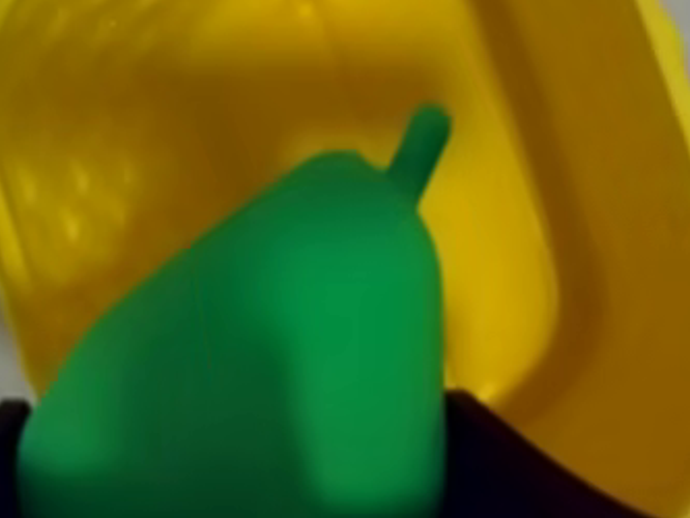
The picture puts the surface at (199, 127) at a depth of 0.311 meters.
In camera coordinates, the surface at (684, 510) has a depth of 0.183 meters.
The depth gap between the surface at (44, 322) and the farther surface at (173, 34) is 0.066 meters.
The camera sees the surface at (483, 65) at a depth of 0.298 meters.
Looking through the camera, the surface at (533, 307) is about 0.302 meters away.
